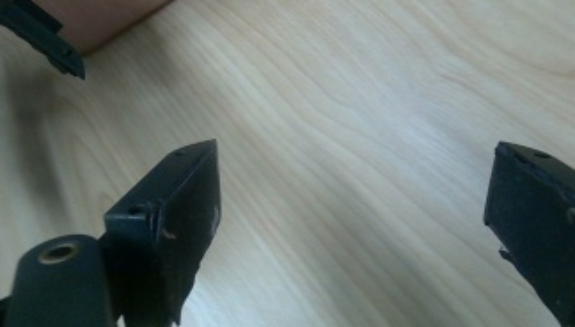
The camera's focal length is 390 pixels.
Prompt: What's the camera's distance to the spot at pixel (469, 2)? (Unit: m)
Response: 0.210 m.

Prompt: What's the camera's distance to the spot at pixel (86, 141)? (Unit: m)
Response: 0.232 m.

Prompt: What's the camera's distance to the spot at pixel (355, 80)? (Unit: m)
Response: 0.206 m.

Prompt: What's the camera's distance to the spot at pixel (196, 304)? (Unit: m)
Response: 0.178 m.

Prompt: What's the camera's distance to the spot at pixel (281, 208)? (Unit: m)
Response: 0.186 m.

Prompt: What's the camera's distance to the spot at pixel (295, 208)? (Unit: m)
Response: 0.185 m.

